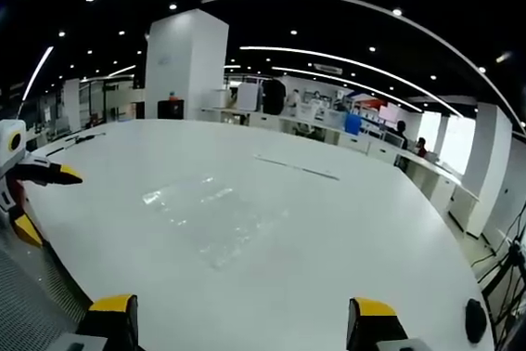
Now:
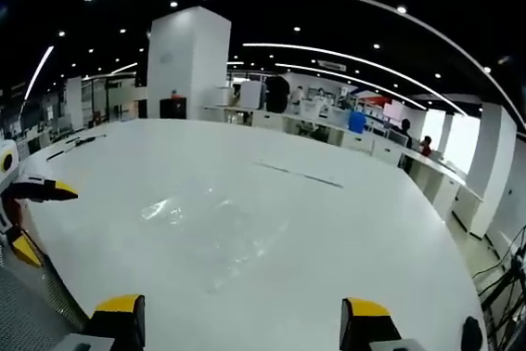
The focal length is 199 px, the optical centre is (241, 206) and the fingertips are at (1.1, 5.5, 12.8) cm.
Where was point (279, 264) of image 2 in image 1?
[280, 247]
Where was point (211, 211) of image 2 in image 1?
[210, 199]
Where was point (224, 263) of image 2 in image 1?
[225, 246]
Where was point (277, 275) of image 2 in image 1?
[278, 257]
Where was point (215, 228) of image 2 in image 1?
[215, 214]
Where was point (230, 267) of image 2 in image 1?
[230, 249]
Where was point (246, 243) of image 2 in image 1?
[246, 229]
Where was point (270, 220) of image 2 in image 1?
[269, 208]
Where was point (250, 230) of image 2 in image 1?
[250, 217]
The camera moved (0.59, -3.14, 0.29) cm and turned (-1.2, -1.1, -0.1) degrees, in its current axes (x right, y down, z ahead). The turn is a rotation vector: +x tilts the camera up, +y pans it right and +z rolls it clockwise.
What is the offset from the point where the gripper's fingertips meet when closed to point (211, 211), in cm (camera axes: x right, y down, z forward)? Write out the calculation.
In image 1: (210, 199)
Lens distortion: small
Corrected for the turn = (210, 199) rotated by (1.2, 1.1, 0.1) degrees = (214, 195)
Parallax in y = 195 - 211 = -16 px
Pixels from centre = 195 - 206 = -11 px
Depth = (focal length · move down - pixels from centre · move ahead) / parallax = (199 · (-3.14) - (-11) · 0.29) / (-16) = (-624.86 - (-3.19)) / (-16) = -621.67 / (-16) = 38.9 cm
Right of the camera = (x - centre x) · depth / focal length = (211 - 241) · 38.9 / 199 = -5.9 cm
Down from the camera = (y - centre y) · depth / focal length = (211 - 206) · 38.9 / 199 = 1.0 cm
Offset = (right, down, depth) - fingertips = (-5.9, 1.0, 38.9) - (1.1, 5.5, 12.8) = (-7.0, -4.5, 26.1) cm
Would the fingertips close on that exact spot? no
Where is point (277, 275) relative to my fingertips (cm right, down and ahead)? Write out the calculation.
In image 1: (278, 257)
Lens distortion: too large to triangulate
Estimated depth ≈ 26.4 cm
Right of the camera ≈ 5.2 cm
Down from the camera ≈ 9.7 cm
Offset = (right, down, depth) - fingertips = (5.2, 9.7, 26.4) - (1.1, 5.5, 12.8) = (4.1, 4.2, 13.6) cm
Would the fingertips close on that exact spot? no
